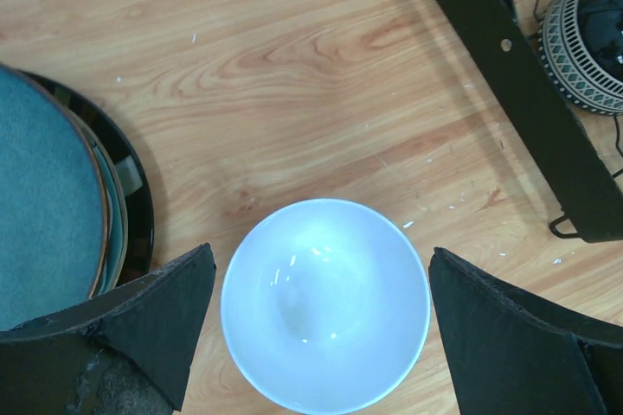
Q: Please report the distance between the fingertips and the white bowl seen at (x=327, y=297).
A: 11.8 centimeters
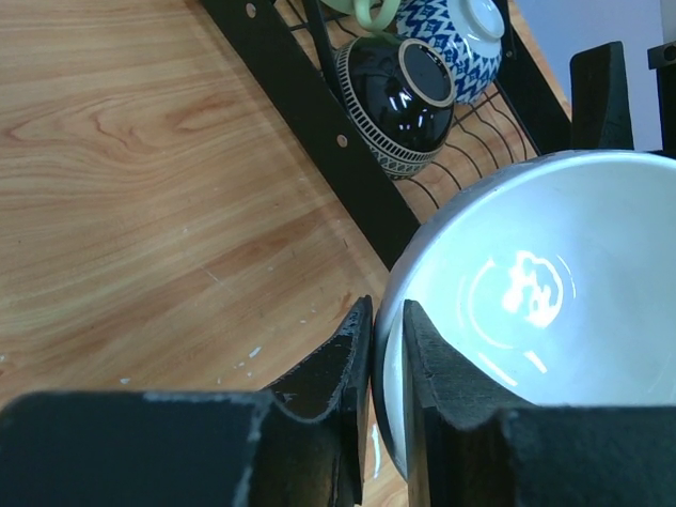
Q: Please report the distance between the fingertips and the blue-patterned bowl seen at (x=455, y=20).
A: 33.7 centimeters
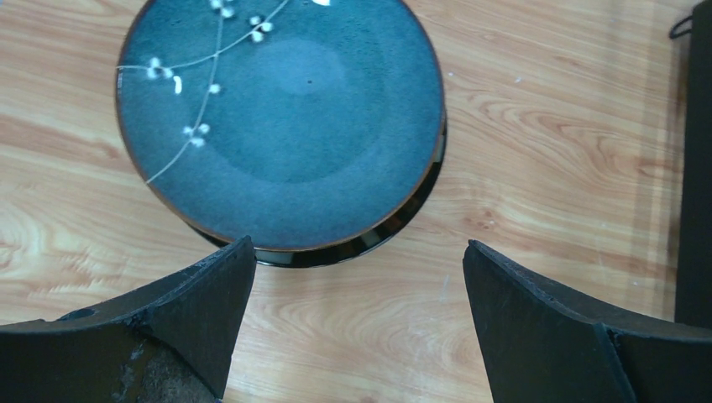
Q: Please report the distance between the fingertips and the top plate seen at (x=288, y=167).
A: 11.8 centimeters
